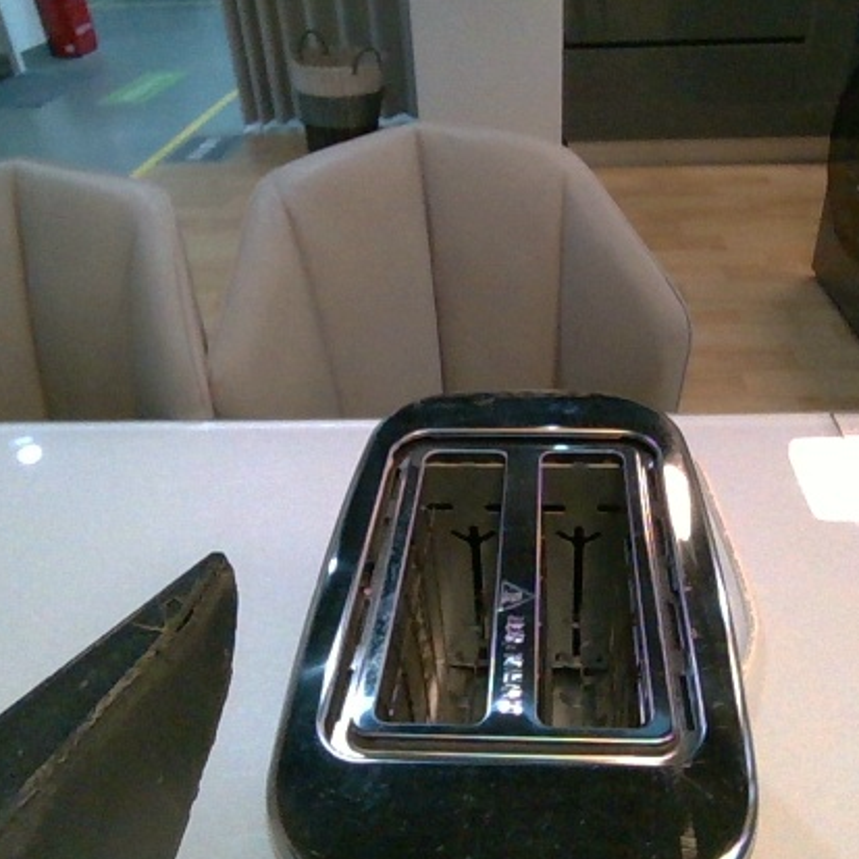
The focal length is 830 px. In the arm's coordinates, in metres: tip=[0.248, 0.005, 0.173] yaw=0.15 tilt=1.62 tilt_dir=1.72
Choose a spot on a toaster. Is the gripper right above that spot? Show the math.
Toaster: pixel (514, 770)
Where the gripper would land: below the picture
Error right in the picture ≈ -0.011 m
Error up in the picture ≈ 0.087 m
Picture right, in the arm's axes = (cos(yaw), sin(yaw)) = (cos(0.15), sin(0.15)) = (0.989, 0.149)
Picture up, in the arm's axes = (-sin(yaw), cos(yaw)) = (-0.149, 0.989)
Move = error right · picture right + error up · picture up = -0.011 · (0.989, 0.149) + 0.087 · (-0.149, 0.989) = (-0.024, 0.084) m
Target = tip + move = (0.248, 0.005) + (-0.024, 0.084) = (0.224, 0.089) m
Length of the move = √((-0.024)² + 0.084²) = 0.087 m
Lined up (within 0.02 m)? 0.087 ≥ 0.02, so no
